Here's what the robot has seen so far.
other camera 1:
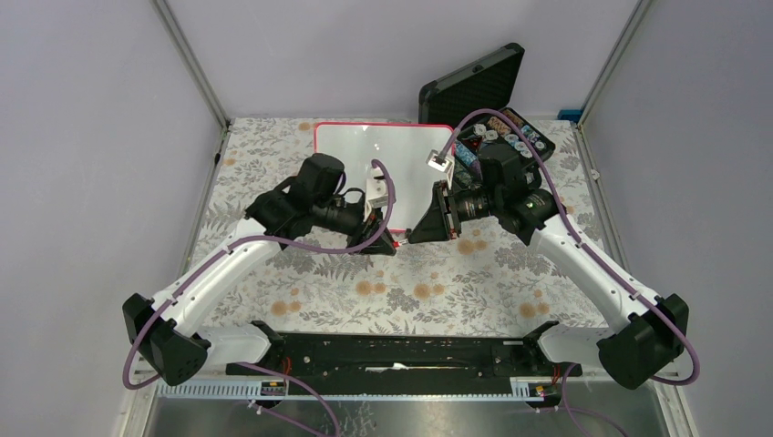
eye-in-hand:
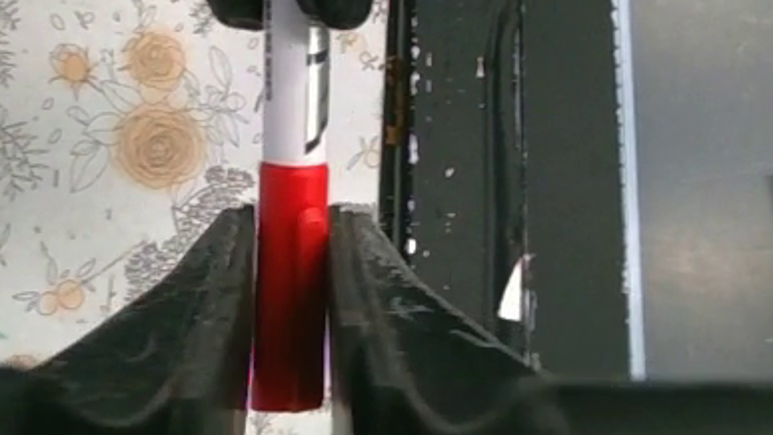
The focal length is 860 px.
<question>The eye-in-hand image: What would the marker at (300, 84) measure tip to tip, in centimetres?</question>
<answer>Somewhere around 5.9 cm.</answer>
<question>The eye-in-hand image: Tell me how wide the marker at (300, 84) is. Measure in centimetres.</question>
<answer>Somewhere near 1.0 cm.</answer>
